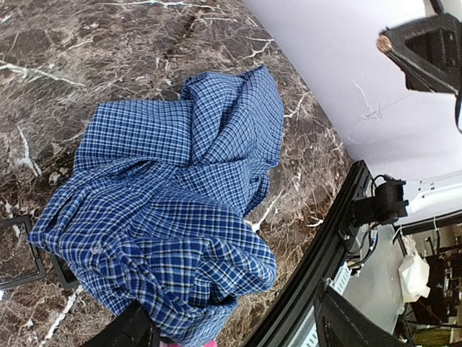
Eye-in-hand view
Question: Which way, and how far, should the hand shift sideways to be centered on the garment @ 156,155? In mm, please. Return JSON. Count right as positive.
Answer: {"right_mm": -82}

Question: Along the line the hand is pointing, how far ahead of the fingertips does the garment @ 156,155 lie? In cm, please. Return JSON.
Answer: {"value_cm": 18.6}

